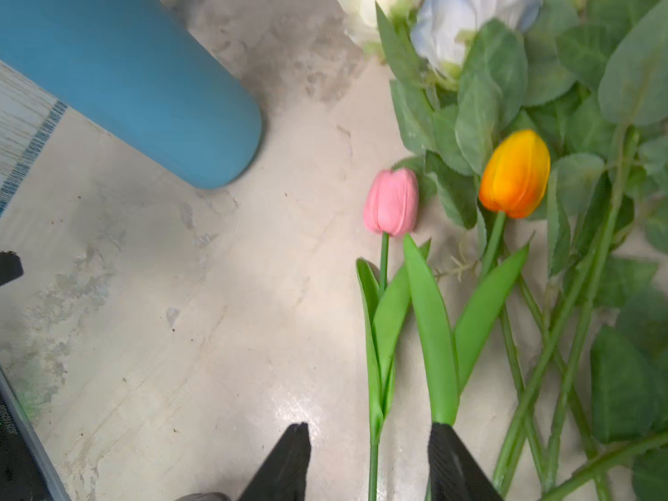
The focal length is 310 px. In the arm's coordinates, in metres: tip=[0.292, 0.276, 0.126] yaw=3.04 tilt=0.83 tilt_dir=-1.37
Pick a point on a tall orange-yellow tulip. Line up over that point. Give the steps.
Tall orange-yellow tulip: pixel (519, 165)
Where the gripper would land: (423, 410)
Gap right in the picture ≈ 0.066 m
Gap up in the picture ≈ 0.122 m
Picture right, in the arm's axes = (cos(yaw), sin(yaw)) = (cos(3.04), sin(3.04)) = (-0.995, 0.101)
Picture up, in the arm's axes = (-sin(yaw), cos(yaw)) = (-0.101, -0.995)
Move = gap right × picture right + gap up × picture up = 0.066 × (-0.995, 0.101) + 0.122 × (-0.101, -0.995) = (-0.078, -0.115) m
Goal = tip + move = (0.292, 0.276) + (-0.078, -0.115) = (0.214, 0.161) m
Distance to move = √((-0.078)² + (-0.115)²) = 0.139 m
Already lined up (within 0.02 m)? 0.139 ≥ 0.02, so no
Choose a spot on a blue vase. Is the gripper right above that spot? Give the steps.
Blue vase: pixel (111, 53)
Where the gripper would land: (423, 410)
Gap right in the picture ≈ -0.159 m
Gap up in the picture ≈ 0.190 m
Picture right, in the arm's axes = (cos(yaw), sin(yaw)) = (cos(3.04), sin(3.04)) = (-0.995, 0.101)
Picture up, in the arm's axes = (-sin(yaw), cos(yaw)) = (-0.101, -0.995)
Move = gap right × picture right + gap up × picture up = -0.159 × (-0.995, 0.101) + 0.190 × (-0.101, -0.995) = (0.139, -0.205) m
Goal = tip + move = (0.292, 0.276) + (0.139, -0.205) = (0.431, 0.071) m
Distance to move = √(0.139² + (-0.205)²) = 0.248 m
Lined up (within 0.02 m)? 0.248 ≥ 0.02, so no
